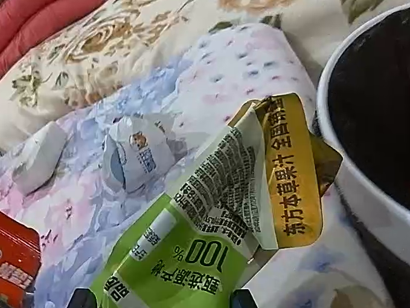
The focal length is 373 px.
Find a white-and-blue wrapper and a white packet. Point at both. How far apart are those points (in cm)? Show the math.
White-and-blue wrapper: at (140, 155), depth ≈ 26.3 cm
White packet: at (42, 155), depth ≈ 38.4 cm
Difference across the image ≈ 11.3 cm
Depth difference = 38.4 - 26.3 = 12.1 cm
Straight-line distance = √(difference across the image² + depth difference²) = √(11.3² + 12.1²) = 16.6 cm
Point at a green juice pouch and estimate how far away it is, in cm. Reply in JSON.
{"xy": [199, 246], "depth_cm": 11.7}
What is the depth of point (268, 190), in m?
0.11
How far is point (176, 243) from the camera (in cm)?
11.6
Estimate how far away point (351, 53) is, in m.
0.19
